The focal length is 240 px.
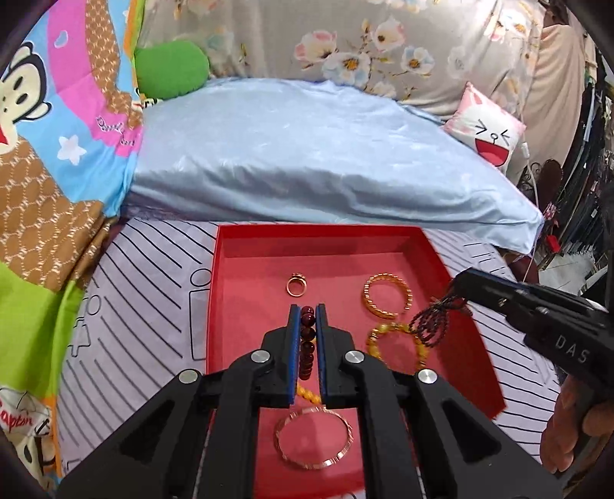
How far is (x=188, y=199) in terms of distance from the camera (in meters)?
0.344

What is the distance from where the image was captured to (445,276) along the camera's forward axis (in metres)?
0.229

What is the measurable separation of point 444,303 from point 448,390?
0.354 ft

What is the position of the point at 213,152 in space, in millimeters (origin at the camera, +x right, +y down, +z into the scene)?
(-156, -162, 348)

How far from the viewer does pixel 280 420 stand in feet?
0.503

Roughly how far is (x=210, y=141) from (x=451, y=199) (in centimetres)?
49.3

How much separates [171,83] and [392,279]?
92.4 centimetres

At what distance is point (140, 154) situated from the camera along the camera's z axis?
1.066 ft

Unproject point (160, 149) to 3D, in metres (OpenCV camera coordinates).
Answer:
(-0.264, -0.179, 0.338)

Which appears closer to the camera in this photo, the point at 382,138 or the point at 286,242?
the point at 286,242

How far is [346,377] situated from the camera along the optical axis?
0.231 ft

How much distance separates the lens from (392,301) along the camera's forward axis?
0.814 ft

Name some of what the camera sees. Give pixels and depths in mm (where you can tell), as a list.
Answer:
- red tray (318, 240): 260 mm
- amber bead bracelet (395, 338)
- green cushion (170, 69): 560 mm
- pink-and-white face cushion (485, 131): 739 mm
- open gold bangle (387, 296)
- gold ring (296, 285)

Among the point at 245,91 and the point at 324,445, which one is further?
the point at 245,91

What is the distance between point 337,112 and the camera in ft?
2.092

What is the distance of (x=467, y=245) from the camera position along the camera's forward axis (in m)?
0.348

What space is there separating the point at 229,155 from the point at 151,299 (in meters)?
0.252

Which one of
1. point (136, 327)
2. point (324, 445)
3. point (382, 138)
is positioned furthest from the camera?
point (382, 138)
